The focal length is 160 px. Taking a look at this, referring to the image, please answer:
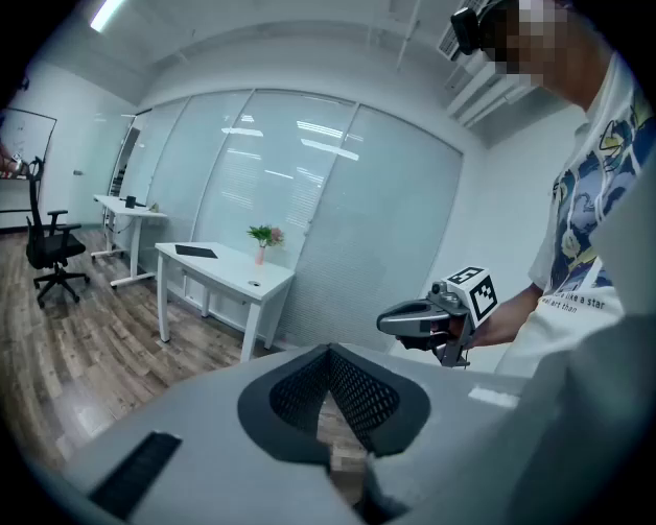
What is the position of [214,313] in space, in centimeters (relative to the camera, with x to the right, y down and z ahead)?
(-120.7, 54.4, 143.5)

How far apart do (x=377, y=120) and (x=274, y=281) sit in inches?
65.31

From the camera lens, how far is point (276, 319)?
4.462 ft

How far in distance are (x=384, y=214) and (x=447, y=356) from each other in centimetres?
121.7

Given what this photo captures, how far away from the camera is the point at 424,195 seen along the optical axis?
3.935 ft

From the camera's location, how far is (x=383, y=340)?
136.4 centimetres

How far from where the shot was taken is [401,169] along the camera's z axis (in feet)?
3.890

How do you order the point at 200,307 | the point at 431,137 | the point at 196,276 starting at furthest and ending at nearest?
the point at 200,307 → the point at 431,137 → the point at 196,276

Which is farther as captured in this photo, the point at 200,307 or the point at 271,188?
the point at 200,307

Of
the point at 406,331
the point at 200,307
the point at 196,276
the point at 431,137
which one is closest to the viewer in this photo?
the point at 406,331

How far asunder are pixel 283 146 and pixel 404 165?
108.9 centimetres

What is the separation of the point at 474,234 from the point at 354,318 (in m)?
1.433

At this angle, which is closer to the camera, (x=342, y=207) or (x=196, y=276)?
(x=196, y=276)

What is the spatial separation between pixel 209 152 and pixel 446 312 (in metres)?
2.120

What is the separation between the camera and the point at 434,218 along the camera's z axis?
47.92 inches

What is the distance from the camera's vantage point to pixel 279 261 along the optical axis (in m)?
1.329

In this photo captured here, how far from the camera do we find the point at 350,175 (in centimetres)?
121.7

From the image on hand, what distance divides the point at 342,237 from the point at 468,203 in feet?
4.247

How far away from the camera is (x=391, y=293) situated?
1309mm

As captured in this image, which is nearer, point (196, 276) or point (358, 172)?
point (196, 276)

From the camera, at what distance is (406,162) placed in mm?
1174

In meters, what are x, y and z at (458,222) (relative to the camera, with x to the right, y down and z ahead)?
(1.205, -0.371, 1.193)

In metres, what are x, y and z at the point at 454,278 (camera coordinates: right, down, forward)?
(0.220, 0.027, 0.229)
